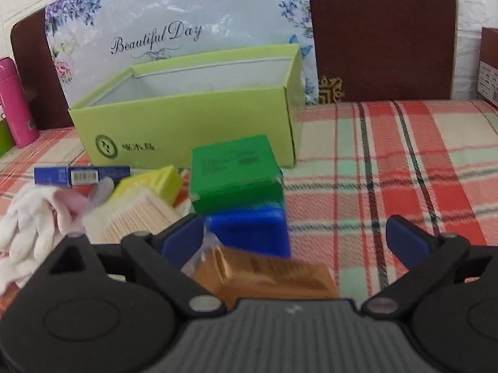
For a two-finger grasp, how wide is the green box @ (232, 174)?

roughly 2.4in

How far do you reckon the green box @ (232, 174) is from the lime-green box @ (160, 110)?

My estimate is 5.5in.

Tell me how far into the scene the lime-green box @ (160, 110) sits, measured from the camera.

It's about 11.2in away.

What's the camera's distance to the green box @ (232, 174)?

The camera is 7.7in from the green box @ (232, 174).

